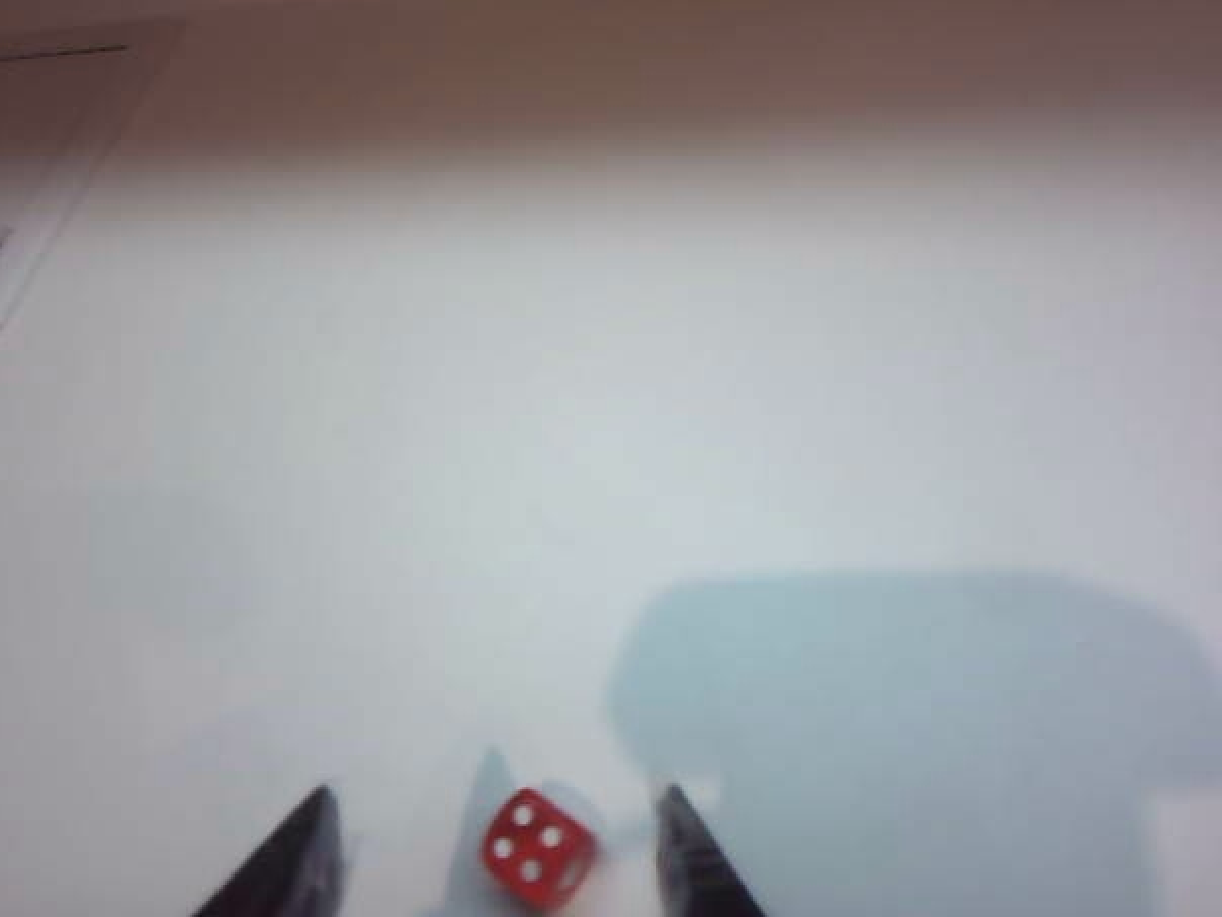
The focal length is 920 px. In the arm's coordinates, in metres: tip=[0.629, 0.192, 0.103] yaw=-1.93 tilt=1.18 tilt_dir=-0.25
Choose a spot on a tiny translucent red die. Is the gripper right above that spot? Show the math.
Tiny translucent red die: pixel (535, 849)
Spot straight below the gripper: (591, 860)
Error right in the picture: about -0.008 m
Error up in the picture: about 0.000 m
Picture right, in the arm's axes = (cos(yaw), sin(yaw)) = (cos(-1.93), sin(-1.93)) = (-0.352, -0.936)
Picture up, in the arm's axes = (-sin(yaw), cos(yaw)) = (0.936, -0.352)
Move = error right * picture right + error up * picture up = -0.008 * (-0.352, -0.936) + 0.000 * (0.936, -0.352) = (0.003, 0.007) m
Goal = tip + move = (0.629, 0.192) + (0.003, 0.007) = (0.632, 0.199) m
Distance to move = sqrt(0.003^2 + 0.007^2) = 0.008 m
Lined up (within 0.02 m)? 0.008 < 0.02, so yes
